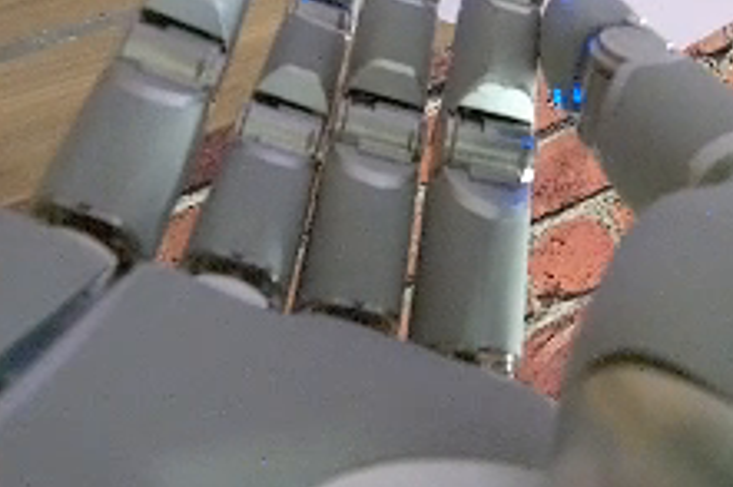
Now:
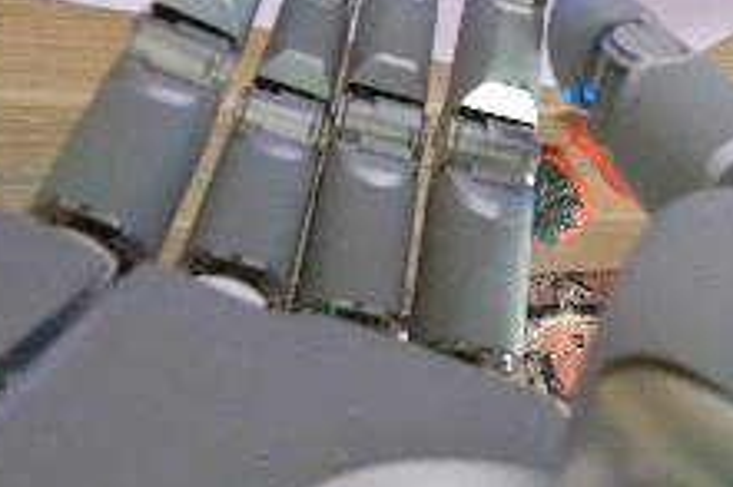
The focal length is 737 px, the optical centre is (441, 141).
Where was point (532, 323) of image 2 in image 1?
hidden
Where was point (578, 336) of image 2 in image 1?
hidden
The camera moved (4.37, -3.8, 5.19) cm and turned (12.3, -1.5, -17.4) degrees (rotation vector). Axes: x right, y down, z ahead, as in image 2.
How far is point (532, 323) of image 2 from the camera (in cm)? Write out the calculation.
Same point in image 1: hidden, so can't triangulate
Estimated depth ≈ 65.1 cm
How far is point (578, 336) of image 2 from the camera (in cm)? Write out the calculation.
Same point in image 1: hidden, so can't triangulate
Estimated depth ≈ 66.0 cm
